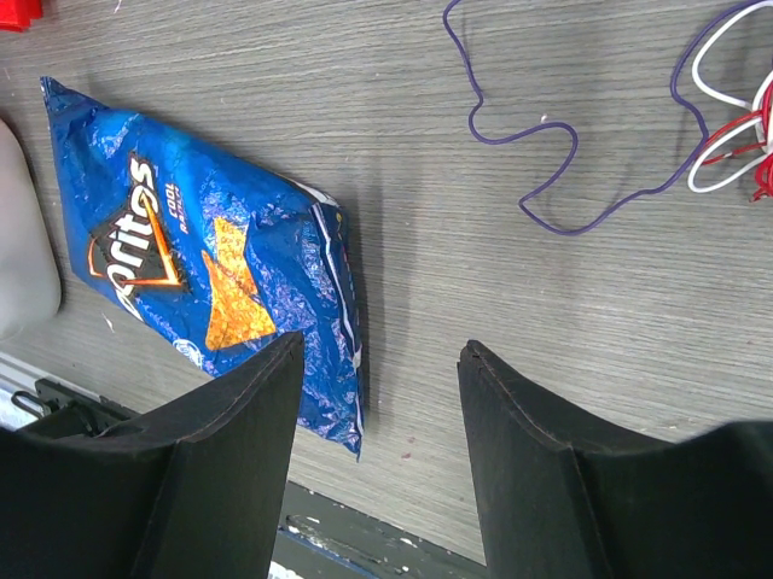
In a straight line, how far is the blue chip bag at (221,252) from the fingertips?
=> The gap is 20.6 centimetres.
